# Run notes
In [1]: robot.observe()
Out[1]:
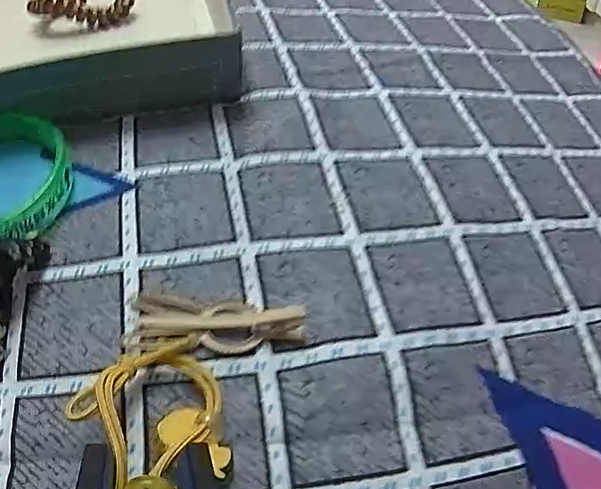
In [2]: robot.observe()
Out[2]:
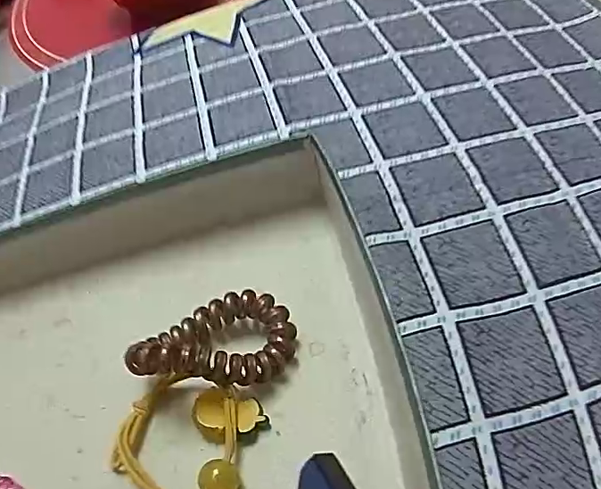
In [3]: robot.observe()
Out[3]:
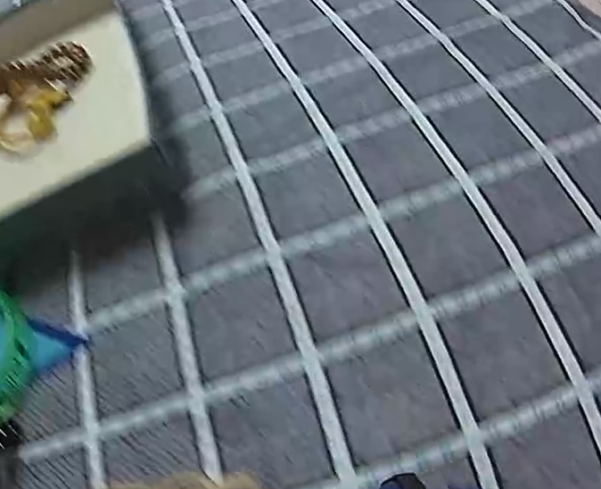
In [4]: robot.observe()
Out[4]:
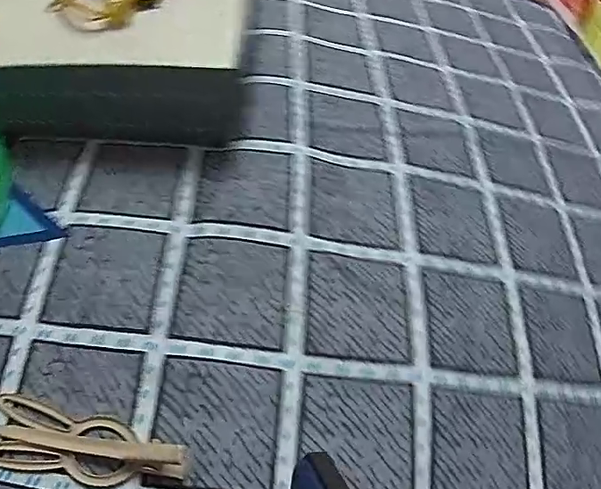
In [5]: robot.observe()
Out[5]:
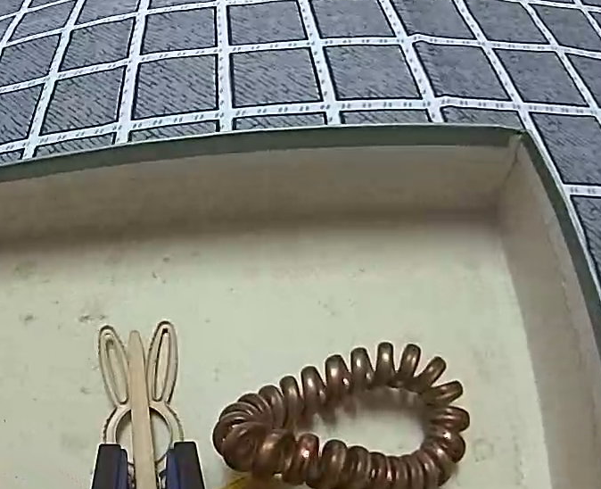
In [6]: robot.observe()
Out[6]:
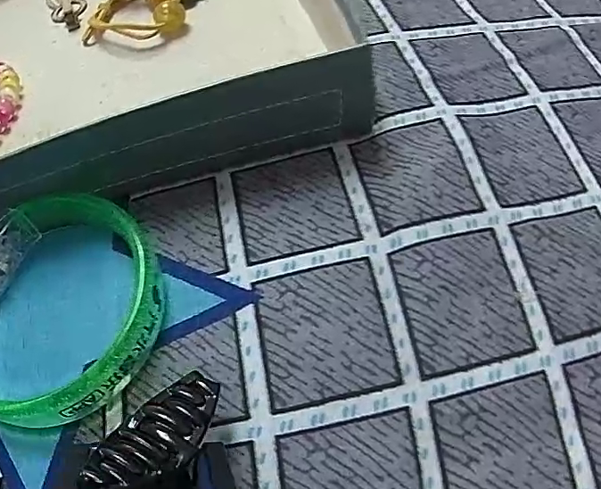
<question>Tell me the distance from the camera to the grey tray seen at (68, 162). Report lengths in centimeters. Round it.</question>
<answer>That's 15 centimetres.</answer>
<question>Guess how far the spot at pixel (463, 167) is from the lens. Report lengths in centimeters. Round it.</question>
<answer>Somewhere near 17 centimetres.</answer>
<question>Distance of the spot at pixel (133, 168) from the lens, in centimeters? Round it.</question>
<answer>Roughly 16 centimetres.</answer>
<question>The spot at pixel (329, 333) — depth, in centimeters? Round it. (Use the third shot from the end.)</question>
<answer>I'd say 16 centimetres.</answer>
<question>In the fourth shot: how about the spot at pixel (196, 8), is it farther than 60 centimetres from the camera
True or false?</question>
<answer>False.</answer>
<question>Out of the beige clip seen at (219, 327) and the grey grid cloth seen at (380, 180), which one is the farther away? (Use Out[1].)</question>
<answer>The grey grid cloth, I'd say.</answer>
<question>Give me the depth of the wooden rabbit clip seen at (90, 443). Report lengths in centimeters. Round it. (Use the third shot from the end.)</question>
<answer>Maybe 12 centimetres.</answer>
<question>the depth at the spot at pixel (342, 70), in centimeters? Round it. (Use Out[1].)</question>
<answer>Estimated at 27 centimetres.</answer>
